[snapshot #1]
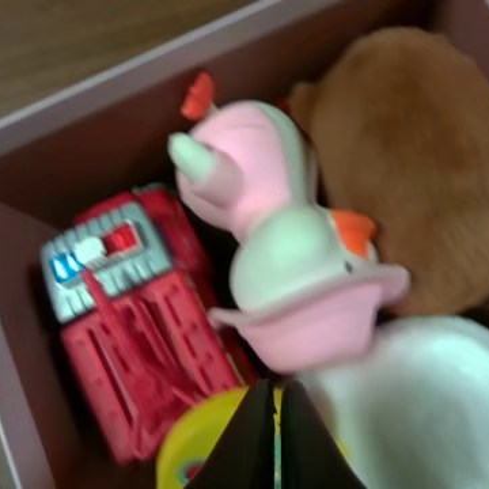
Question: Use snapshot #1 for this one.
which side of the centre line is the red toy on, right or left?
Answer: Left.

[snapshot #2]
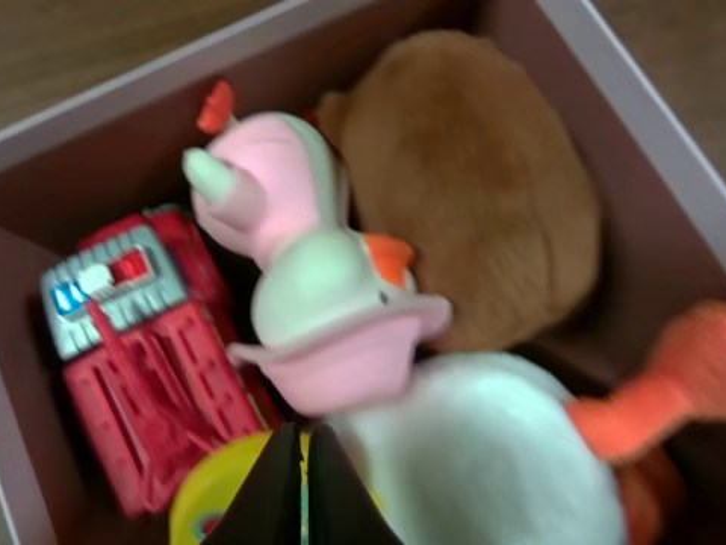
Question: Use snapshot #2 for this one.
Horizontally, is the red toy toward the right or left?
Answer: Left.

